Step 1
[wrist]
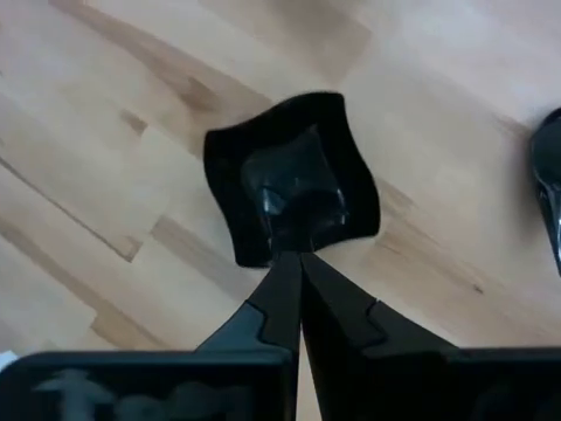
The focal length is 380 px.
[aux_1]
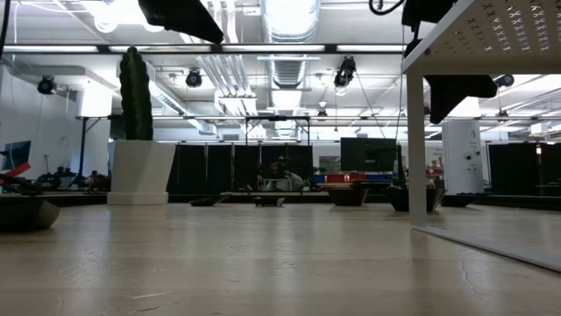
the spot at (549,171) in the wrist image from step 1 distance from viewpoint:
22.2 centimeters
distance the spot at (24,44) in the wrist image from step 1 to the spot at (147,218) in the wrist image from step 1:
16.1 centimeters
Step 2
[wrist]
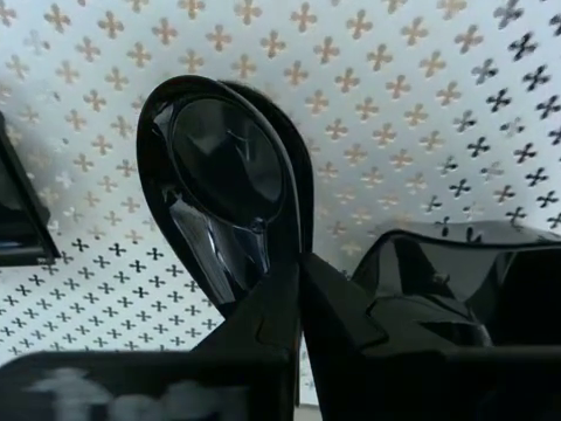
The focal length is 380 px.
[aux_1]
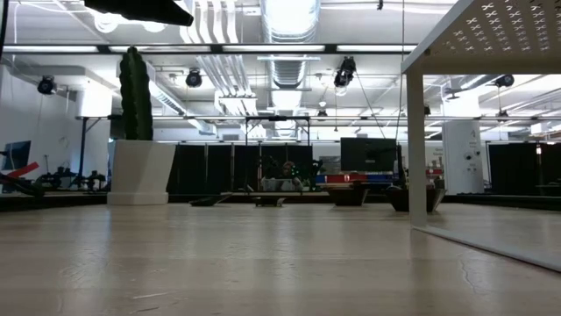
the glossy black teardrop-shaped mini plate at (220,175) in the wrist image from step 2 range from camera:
12.7 centimeters
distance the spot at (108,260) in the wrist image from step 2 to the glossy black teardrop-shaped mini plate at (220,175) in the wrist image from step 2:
7.3 centimeters
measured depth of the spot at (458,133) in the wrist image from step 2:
12.5 centimeters
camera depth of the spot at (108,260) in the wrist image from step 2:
16.2 centimeters
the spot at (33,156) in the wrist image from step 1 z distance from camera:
27.2 centimeters
